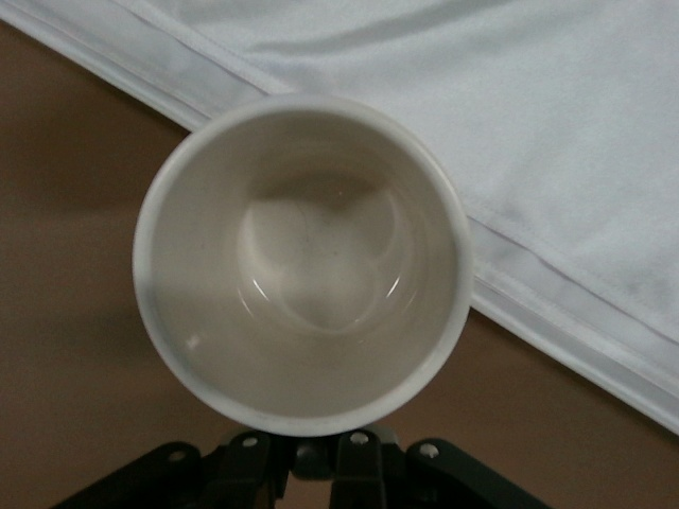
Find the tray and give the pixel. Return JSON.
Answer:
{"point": null}
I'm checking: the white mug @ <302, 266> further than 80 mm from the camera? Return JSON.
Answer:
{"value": true}
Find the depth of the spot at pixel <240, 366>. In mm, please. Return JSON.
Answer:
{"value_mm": 138}
